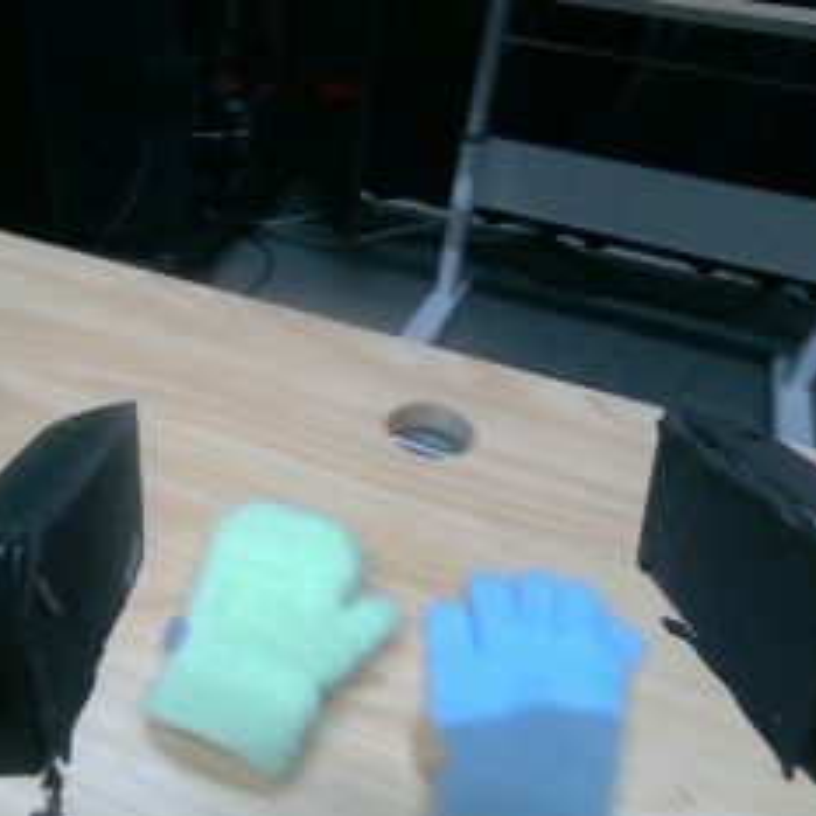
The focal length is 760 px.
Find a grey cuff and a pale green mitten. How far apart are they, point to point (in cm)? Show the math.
Grey cuff: at (527, 779), depth ≈ 25.6 cm
Pale green mitten: at (267, 632), depth ≈ 29.3 cm
Offset in the image plane ≈ 9.9 cm
Depth offset = 29.3 − 25.6 = 3.7 cm
Total distance = √(offset in the image plane² + depth offset²) = √(9.9² + 3.7²) = 10.6 cm
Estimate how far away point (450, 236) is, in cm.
168.1
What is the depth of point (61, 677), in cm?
7.3
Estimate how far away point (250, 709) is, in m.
0.268
